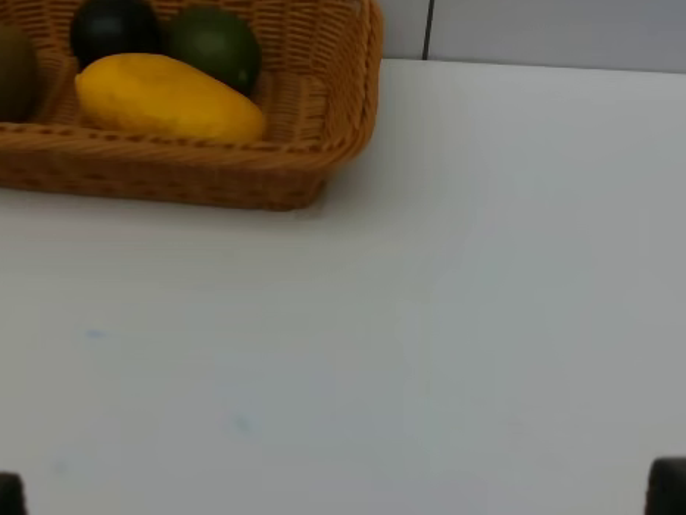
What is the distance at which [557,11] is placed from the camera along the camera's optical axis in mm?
671

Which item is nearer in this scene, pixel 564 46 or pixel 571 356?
pixel 571 356

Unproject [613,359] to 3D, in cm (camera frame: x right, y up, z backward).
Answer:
(14.7, -5.6, -49.6)

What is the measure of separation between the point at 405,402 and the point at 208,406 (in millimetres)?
102

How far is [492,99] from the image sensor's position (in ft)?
2.177

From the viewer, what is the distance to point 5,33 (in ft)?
1.891

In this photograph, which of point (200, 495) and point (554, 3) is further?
point (554, 3)

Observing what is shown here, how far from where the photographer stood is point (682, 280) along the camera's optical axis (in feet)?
1.780

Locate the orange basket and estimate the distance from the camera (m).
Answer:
[133, 171], 0.532 m

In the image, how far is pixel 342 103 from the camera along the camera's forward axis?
1.928 ft

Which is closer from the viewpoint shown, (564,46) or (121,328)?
(121,328)

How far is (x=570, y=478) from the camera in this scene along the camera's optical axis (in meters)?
0.440

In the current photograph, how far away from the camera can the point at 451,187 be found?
0.590m

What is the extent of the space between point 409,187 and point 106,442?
25.9cm

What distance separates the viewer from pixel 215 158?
502mm

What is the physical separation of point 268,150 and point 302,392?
0.141m

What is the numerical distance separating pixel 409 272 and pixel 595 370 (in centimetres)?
11.7

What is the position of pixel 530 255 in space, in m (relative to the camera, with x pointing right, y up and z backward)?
(0.114, 0.001, -0.550)
